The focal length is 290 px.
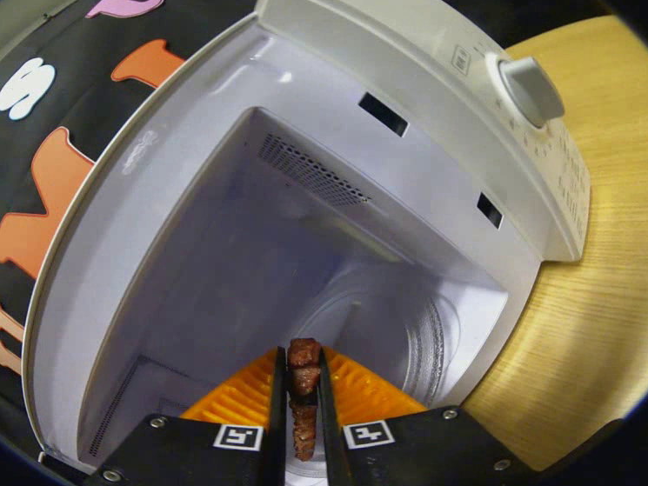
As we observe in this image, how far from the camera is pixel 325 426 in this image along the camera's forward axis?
73 millimetres

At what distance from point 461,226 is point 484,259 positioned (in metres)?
0.028

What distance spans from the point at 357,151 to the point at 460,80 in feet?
0.163

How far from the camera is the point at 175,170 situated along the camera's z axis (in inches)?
2.88

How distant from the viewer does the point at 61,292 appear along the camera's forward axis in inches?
2.44

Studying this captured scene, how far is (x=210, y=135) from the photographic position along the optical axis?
76 millimetres

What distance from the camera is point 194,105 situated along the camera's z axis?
0.072 meters

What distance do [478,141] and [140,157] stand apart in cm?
12.3

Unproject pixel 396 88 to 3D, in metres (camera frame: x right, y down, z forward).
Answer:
(0.029, -0.065, 0.087)

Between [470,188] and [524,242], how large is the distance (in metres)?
0.064

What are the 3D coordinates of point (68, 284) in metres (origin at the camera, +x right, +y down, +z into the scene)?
(-0.085, 0.018, 0.063)

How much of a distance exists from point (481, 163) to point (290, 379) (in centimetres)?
13.6

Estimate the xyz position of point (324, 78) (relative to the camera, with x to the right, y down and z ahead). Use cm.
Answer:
(0.2, -6.7, 8.4)

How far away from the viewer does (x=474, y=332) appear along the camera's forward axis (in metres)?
0.146

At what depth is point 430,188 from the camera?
0.344 feet

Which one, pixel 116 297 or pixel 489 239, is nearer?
pixel 116 297

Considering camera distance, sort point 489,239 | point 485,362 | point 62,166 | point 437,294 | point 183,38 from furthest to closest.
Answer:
point 183,38, point 62,166, point 437,294, point 485,362, point 489,239

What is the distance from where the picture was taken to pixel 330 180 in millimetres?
116

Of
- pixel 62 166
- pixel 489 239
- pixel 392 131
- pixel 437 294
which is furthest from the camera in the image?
pixel 62 166

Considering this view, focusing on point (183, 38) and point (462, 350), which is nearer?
point (462, 350)

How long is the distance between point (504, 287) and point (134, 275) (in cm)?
17.6

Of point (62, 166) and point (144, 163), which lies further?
point (62, 166)

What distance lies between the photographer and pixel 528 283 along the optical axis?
0.145 m
